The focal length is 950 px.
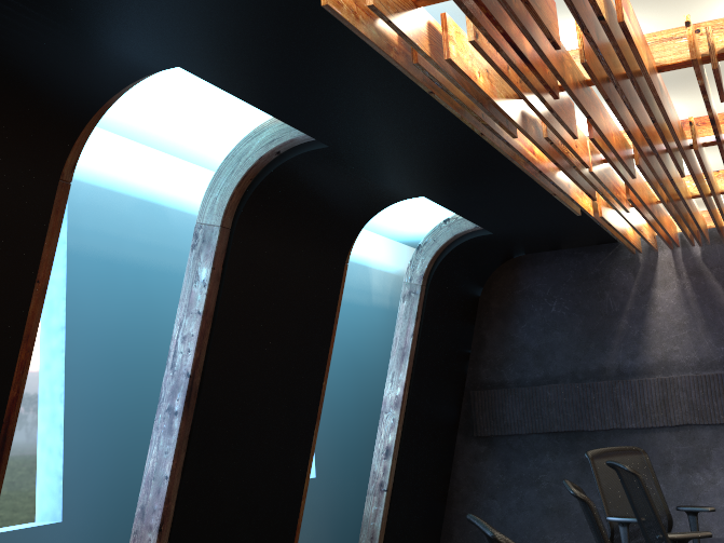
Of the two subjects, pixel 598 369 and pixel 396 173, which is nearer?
pixel 396 173

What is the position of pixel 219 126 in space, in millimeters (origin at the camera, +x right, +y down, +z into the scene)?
(-996, -1010, 6547)

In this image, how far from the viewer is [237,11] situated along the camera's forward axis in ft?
11.5

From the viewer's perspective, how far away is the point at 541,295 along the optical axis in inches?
381

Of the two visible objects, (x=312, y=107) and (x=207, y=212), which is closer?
(x=312, y=107)

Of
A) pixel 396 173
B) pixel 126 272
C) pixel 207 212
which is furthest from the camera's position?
pixel 126 272

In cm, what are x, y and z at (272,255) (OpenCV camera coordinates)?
(-56, -11, 598)

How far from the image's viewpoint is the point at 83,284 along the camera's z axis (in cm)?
611

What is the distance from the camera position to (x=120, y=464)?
6282mm

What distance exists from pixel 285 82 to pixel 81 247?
2456 mm

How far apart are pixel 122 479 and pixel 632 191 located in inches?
153

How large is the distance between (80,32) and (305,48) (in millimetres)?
907

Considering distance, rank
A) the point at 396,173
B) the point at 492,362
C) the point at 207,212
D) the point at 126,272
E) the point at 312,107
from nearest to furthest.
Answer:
1. the point at 312,107
2. the point at 207,212
3. the point at 396,173
4. the point at 126,272
5. the point at 492,362

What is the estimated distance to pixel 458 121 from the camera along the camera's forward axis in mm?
5031

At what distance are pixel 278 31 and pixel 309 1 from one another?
294mm

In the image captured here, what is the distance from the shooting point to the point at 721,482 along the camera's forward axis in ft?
29.0

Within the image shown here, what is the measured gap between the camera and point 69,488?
19.1 feet

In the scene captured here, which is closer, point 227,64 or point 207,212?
point 227,64

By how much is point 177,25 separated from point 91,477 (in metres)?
3.42

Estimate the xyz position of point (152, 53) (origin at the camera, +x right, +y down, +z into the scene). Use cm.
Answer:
(-87, -90, 384)

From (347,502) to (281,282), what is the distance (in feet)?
12.6

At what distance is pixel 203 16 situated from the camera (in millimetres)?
3523

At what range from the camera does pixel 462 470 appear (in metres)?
9.82
